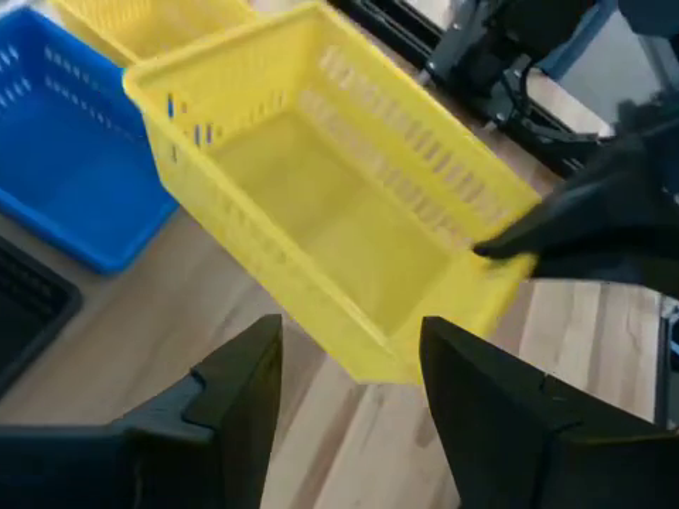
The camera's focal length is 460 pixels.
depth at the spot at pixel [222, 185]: 0.172 m.
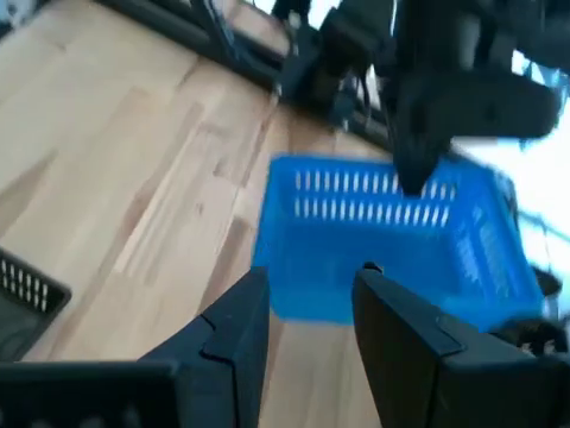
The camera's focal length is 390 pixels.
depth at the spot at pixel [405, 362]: 0.072 m.
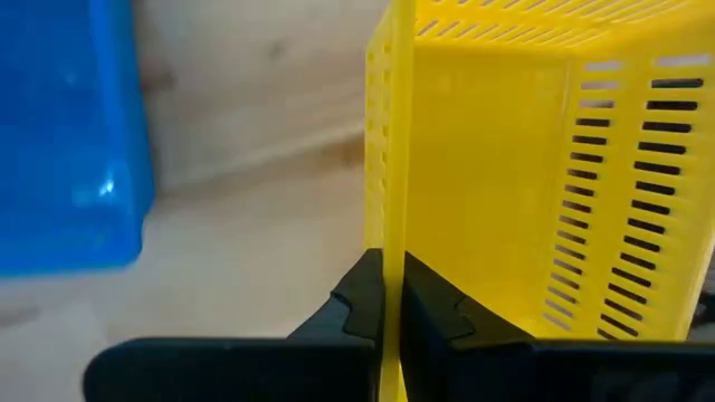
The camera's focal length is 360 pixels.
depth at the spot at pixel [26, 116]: 0.162 m.
